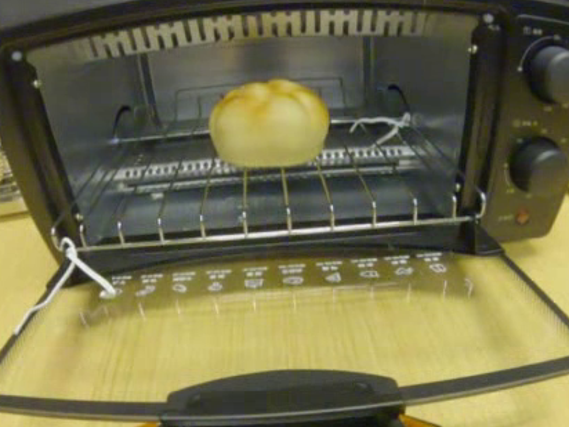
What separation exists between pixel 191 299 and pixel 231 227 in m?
0.05

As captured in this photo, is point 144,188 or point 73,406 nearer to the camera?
point 73,406

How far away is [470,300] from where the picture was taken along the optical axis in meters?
0.23

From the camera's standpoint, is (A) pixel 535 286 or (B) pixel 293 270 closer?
(A) pixel 535 286

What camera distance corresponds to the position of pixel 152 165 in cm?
32.5

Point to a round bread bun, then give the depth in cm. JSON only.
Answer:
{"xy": [269, 123], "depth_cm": 22.6}

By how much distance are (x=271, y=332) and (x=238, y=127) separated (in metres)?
0.12

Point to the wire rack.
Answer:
[267,199]

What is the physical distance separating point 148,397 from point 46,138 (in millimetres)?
156

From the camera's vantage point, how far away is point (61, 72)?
22.1 centimetres

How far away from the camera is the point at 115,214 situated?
259mm

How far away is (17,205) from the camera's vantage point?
0.35 metres

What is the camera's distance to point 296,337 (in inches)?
8.43

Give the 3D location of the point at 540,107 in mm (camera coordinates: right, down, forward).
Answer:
(129, -66, 199)

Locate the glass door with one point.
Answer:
(287, 330)

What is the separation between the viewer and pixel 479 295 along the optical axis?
231 mm

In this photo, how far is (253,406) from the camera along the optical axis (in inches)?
5.29

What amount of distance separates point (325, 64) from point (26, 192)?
284 mm

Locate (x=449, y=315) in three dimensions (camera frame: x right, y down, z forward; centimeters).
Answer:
(8.6, 5.9, 21.9)

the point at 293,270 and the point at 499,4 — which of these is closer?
the point at 499,4
